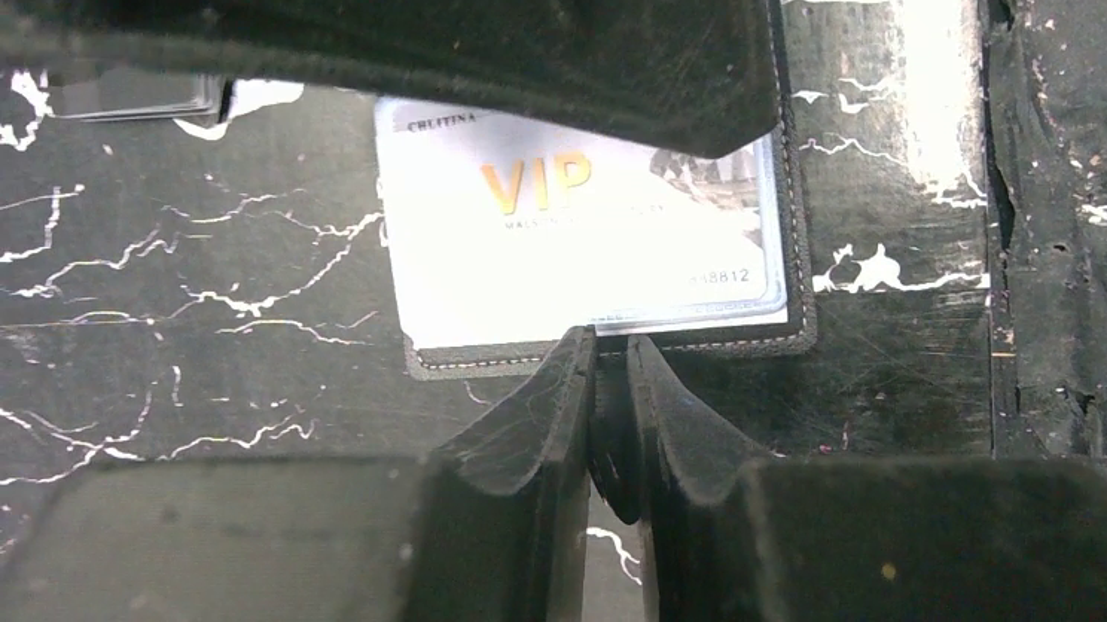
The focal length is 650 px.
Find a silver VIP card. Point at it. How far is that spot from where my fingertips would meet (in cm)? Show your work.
Where the fingertips would meet: pixel (608, 347), depth ≈ 14.9 cm
Silver VIP card: pixel (563, 226), depth ≈ 15.2 cm
Ahead = object depth - fingertip depth = 15.2 - 14.9 = 0.3 cm
Right of the fingertips ≈ -1.1 cm
Down from the fingertips ≈ -2.8 cm
Total distance = √(ahead² + right² + down²) = √(0.3² + (-1.1)² + (-2.8)²) = 3.0 cm
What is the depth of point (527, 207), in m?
0.15
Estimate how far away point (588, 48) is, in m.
0.08
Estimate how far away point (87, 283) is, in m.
0.21
